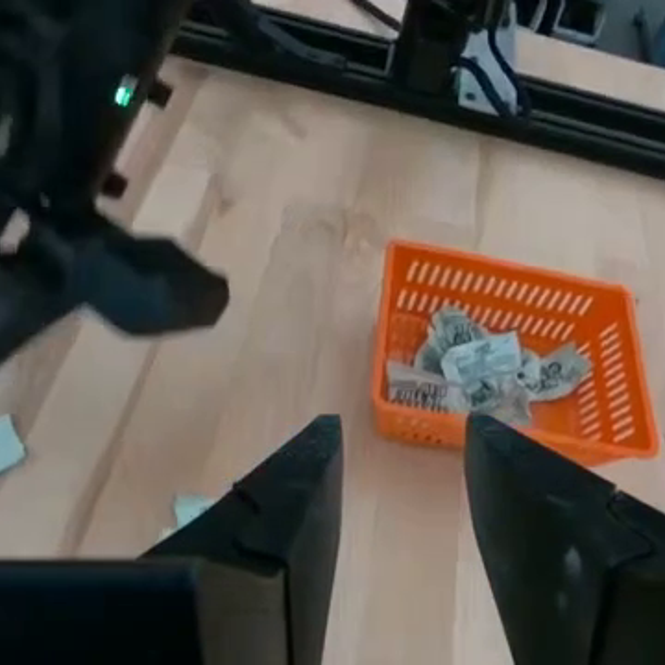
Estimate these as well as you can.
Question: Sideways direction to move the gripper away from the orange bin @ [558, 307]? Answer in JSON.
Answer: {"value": "left"}

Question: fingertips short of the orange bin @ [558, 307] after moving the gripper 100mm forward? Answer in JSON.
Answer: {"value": true}

